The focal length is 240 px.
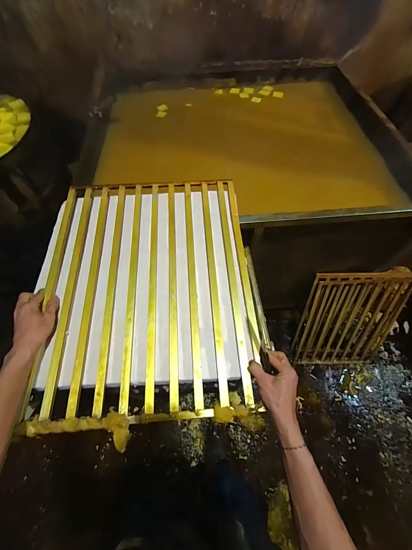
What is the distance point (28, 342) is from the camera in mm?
430

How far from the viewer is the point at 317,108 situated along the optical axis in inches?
45.05

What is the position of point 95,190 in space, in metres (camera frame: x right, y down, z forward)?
(-0.313, -0.238, 0.667)

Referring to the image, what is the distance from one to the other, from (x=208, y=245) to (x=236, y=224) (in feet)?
0.326

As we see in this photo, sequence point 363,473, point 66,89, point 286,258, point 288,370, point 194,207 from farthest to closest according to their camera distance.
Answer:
point 66,89 > point 363,473 > point 286,258 > point 194,207 > point 288,370

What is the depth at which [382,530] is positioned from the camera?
1030 mm

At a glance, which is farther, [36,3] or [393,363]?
[393,363]

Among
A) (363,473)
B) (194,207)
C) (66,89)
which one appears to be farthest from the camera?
(66,89)

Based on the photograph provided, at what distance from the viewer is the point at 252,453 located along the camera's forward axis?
1.182 meters

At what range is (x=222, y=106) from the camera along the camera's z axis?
1218mm

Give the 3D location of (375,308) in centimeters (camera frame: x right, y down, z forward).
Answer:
(84.2, 16.5, 116.6)

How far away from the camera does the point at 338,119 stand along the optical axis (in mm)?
1066

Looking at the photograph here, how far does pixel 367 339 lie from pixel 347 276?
50.8cm

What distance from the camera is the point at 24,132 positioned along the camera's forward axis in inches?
31.69

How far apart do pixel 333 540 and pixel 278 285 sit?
829 millimetres

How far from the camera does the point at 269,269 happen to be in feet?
3.400

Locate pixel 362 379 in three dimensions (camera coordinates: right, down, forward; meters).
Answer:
(0.878, 0.584, 1.319)

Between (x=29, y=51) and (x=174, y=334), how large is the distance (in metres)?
1.593

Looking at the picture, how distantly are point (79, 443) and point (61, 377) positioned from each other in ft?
3.477

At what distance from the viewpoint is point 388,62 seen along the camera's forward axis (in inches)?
48.96

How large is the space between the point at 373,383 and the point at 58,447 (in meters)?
1.709

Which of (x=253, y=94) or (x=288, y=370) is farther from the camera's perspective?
(x=253, y=94)

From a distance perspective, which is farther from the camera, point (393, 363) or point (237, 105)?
point (393, 363)
